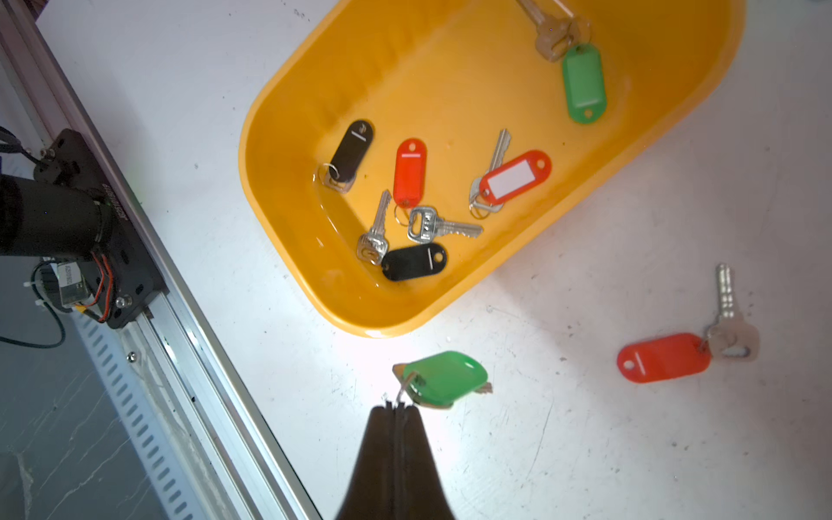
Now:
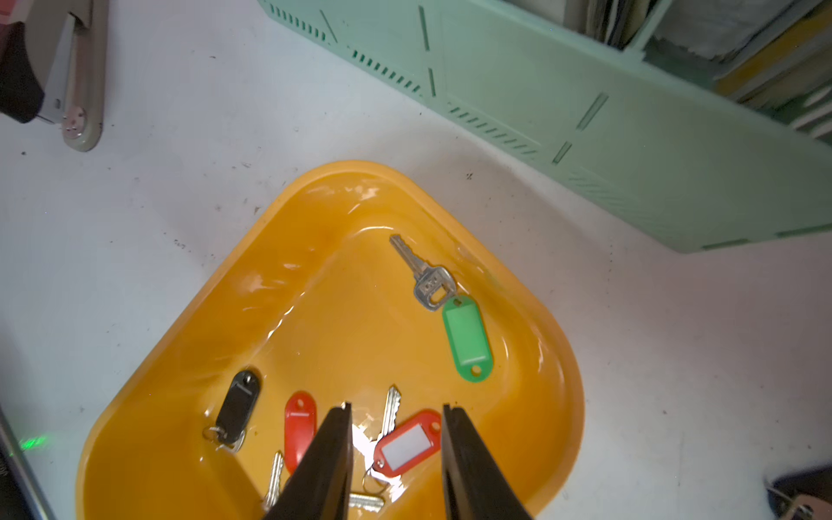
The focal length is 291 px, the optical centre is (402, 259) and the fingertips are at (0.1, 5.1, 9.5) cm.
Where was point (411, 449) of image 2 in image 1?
[515, 182]
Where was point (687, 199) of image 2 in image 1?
out of view
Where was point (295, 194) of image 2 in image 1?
out of view
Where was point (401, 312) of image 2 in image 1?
[521, 65]
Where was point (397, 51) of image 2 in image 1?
out of view
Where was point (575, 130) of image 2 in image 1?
out of view
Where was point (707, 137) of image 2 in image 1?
out of view
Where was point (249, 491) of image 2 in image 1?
[355, 226]
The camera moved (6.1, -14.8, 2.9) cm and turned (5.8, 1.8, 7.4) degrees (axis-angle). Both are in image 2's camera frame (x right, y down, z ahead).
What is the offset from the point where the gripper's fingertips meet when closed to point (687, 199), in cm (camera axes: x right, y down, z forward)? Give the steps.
Match in image 1: out of view, so can't triangulate
Depth ≈ 13.1 cm
Right of the camera ≈ 12.9 cm
Down from the camera ≈ -2.5 cm
From the fingertips = (right, down, depth) - fingertips = (12.9, -2.5, 13.1) - (0.1, 5.1, 9.5) = (12.8, -7.6, 3.6) cm
Between the fingers? no
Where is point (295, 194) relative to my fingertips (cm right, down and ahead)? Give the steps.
Match in image 1: out of view, so can't triangulate
Depth ≈ 15.2 cm
Right of the camera ≈ -5.5 cm
Down from the camera ≈ -3.2 cm
From the fingertips = (right, down, depth) - fingertips = (-5.5, -3.2, 15.2) - (0.1, 5.1, 9.5) = (-5.6, -8.3, 5.7) cm
Between the fingers? no
